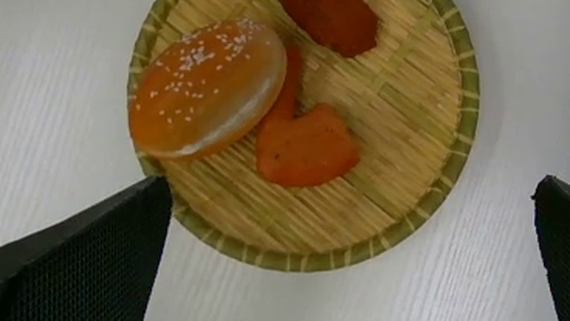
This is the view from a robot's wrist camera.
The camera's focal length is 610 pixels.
Q1. How close are the fingertips to the yellow woven plate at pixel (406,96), distance-wise? Report lengths in millimeters. Format: JSON
A1. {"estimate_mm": 170}

Q2. How much do the fingers need to go left or right to get in line with the sesame bun? Report lengths in millimeters. Format: JSON Count right as positive.
A2. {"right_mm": -66}

Q3. Quick one: depth of the sesame bun? Report lengths in millimeters. Format: JSON
A3. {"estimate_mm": 271}

